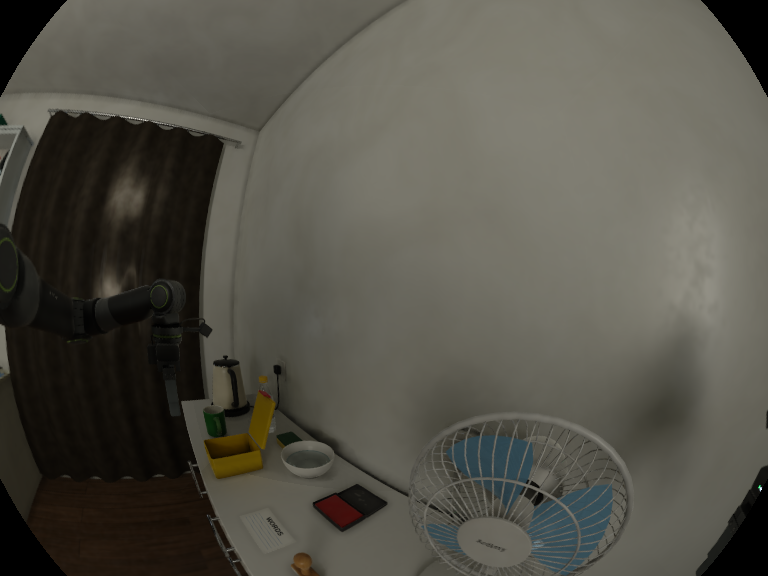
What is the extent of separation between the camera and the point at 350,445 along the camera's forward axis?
0.671m

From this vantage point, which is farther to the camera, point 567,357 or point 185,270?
point 185,270

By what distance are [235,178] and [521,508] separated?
2.088 metres

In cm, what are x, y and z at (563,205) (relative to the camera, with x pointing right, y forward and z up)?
(30.2, 34.6, 13.9)

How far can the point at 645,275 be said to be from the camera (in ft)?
0.813

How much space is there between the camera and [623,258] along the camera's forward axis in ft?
0.903

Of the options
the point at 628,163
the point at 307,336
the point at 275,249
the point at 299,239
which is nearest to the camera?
the point at 628,163

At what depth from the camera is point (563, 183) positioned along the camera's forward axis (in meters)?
0.343

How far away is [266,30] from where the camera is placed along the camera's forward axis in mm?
725

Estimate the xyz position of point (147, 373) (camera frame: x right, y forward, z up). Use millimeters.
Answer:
(-1377, 995, -498)

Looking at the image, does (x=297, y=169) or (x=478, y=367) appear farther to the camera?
(x=297, y=169)

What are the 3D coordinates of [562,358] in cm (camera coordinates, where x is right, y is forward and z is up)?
(28.9, 33.8, -11.4)

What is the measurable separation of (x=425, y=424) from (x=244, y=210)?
1701 mm

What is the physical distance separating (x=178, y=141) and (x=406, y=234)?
168.1cm

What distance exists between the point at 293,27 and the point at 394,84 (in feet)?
2.644

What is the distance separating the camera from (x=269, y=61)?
0.951 m

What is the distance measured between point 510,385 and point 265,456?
2.366 feet

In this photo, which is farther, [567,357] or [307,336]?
[307,336]

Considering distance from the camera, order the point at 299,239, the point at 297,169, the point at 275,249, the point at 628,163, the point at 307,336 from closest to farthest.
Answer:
the point at 628,163 < the point at 307,336 < the point at 299,239 < the point at 297,169 < the point at 275,249

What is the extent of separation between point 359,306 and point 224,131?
5.955 ft

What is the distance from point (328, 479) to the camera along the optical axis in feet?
1.836

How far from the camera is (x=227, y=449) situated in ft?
1.892

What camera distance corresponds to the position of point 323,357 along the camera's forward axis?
773mm
